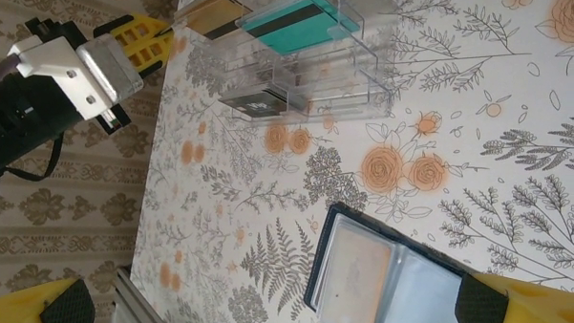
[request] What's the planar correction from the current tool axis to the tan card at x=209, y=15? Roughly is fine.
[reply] left by 6 cm, then up by 4 cm
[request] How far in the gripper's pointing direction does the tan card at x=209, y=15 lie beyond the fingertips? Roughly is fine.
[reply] about 32 cm
